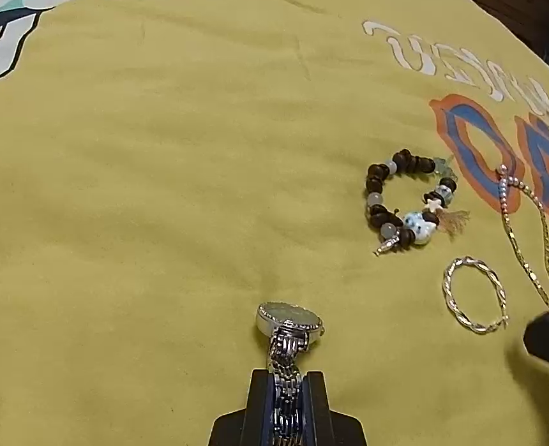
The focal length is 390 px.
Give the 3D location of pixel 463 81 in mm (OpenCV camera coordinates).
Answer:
(173, -138, 321)

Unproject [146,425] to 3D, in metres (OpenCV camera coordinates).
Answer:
(-0.043, 0.065, 0.111)

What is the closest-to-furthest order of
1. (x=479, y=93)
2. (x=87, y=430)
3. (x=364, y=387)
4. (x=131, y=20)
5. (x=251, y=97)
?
(x=87, y=430) < (x=364, y=387) < (x=251, y=97) < (x=131, y=20) < (x=479, y=93)

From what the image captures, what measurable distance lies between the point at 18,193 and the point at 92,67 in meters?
0.10

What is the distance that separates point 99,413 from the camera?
0.361 ft

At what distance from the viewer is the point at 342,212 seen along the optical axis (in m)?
0.18

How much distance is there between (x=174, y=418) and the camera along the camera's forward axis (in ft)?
0.38

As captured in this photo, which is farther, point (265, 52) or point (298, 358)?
point (265, 52)

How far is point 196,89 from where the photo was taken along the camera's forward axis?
21.2cm

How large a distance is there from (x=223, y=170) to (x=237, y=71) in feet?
0.28

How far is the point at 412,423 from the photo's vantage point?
12.9 centimetres

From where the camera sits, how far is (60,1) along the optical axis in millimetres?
262

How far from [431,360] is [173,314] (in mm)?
106

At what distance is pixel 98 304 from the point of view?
0.432 ft

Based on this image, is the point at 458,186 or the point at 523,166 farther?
the point at 523,166

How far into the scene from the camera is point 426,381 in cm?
14.0

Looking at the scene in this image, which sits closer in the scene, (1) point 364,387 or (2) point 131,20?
(1) point 364,387

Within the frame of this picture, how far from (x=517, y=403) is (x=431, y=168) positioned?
0.444ft

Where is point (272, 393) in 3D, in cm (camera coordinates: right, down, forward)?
(-0.1, 4.5, 9.8)

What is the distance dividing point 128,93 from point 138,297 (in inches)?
4.83

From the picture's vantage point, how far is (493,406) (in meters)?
0.14

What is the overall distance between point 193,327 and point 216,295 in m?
0.01

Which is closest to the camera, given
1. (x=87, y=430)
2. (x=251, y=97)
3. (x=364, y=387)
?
(x=87, y=430)
